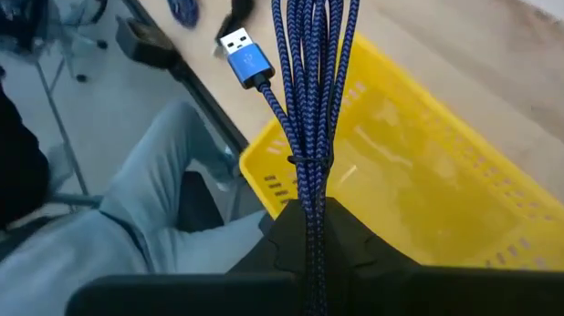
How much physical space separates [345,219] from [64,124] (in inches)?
117.34

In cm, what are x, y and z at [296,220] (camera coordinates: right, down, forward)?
(0.4, 1.8, 8.4)

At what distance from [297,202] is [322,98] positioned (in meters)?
0.038

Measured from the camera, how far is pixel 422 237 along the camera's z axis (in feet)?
0.639

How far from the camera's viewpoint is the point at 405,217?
20.1 centimetres

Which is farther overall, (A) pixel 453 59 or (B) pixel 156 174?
(B) pixel 156 174

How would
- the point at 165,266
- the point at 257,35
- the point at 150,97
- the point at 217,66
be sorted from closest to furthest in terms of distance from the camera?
the point at 257,35, the point at 217,66, the point at 165,266, the point at 150,97

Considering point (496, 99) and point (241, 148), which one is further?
point (241, 148)

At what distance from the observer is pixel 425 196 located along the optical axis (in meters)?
0.195

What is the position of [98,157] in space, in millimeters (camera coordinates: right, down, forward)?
(-1296, -6, 2067)

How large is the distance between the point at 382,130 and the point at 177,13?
0.276 metres

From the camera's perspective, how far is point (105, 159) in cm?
200.6

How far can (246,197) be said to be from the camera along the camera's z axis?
50.50 inches

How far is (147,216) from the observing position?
724mm

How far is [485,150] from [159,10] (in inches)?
15.63

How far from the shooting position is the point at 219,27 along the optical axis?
0.313 meters

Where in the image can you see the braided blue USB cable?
(309, 104)

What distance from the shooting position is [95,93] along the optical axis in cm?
211.5

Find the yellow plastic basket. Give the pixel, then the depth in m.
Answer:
(429, 178), 0.194 m
